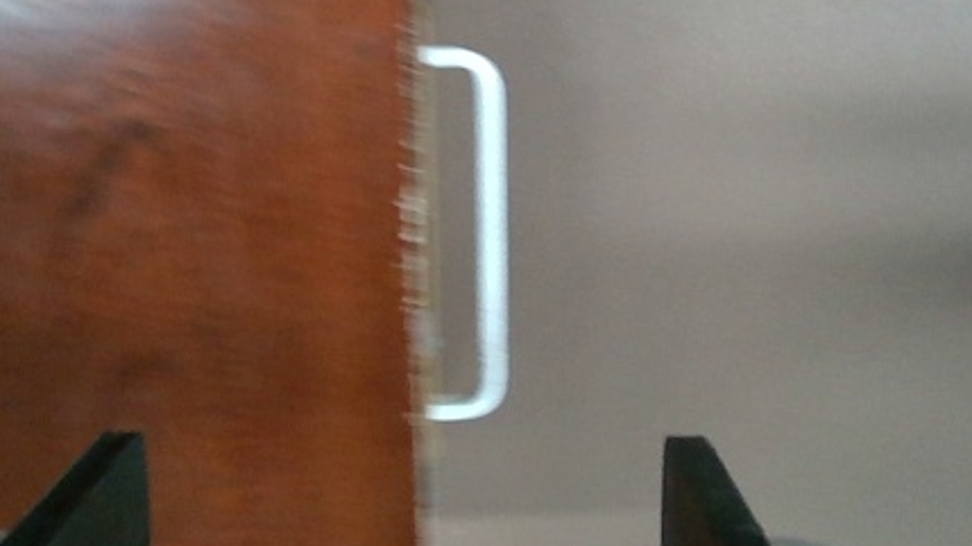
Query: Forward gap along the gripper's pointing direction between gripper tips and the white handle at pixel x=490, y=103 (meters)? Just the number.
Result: 0.373
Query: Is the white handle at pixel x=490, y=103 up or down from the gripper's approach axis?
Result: up
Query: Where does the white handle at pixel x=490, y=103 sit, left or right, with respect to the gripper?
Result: right
